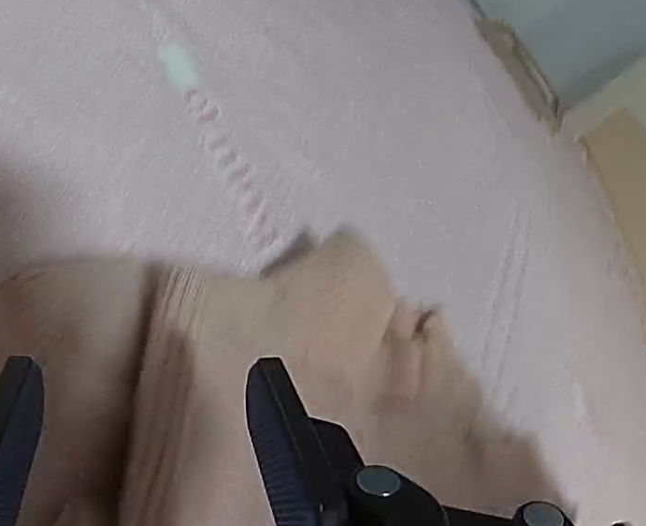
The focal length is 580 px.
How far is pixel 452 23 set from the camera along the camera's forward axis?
1.067m

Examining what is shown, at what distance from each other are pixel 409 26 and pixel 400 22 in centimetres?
3.1

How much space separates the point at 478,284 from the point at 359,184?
0.162 meters

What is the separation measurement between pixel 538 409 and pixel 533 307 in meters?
0.132

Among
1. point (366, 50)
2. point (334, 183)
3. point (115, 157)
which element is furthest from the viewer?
point (366, 50)

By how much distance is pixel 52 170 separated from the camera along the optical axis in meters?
0.202

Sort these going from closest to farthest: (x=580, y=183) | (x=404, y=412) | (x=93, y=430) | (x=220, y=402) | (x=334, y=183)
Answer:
1. (x=93, y=430)
2. (x=220, y=402)
3. (x=404, y=412)
4. (x=334, y=183)
5. (x=580, y=183)

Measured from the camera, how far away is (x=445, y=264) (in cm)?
44.8

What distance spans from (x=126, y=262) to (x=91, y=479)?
0.262ft

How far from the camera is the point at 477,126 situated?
0.763m

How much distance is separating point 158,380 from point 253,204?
131 millimetres

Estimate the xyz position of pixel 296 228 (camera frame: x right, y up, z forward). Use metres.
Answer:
(-0.014, 0.018, 0.310)

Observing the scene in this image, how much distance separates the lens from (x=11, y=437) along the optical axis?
83 millimetres

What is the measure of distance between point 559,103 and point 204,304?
1.992 meters

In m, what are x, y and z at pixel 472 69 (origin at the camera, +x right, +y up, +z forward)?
(0.281, 0.326, 0.962)

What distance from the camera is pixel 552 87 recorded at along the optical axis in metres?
1.982

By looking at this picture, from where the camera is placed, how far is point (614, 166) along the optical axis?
1645 millimetres

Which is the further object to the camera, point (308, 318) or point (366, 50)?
point (366, 50)

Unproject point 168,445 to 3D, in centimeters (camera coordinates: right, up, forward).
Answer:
(-4.7, -5.9, 17.3)

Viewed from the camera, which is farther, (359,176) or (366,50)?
(366,50)

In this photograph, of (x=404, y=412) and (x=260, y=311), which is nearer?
(x=260, y=311)

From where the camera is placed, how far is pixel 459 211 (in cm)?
53.2

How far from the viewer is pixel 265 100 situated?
35.2cm
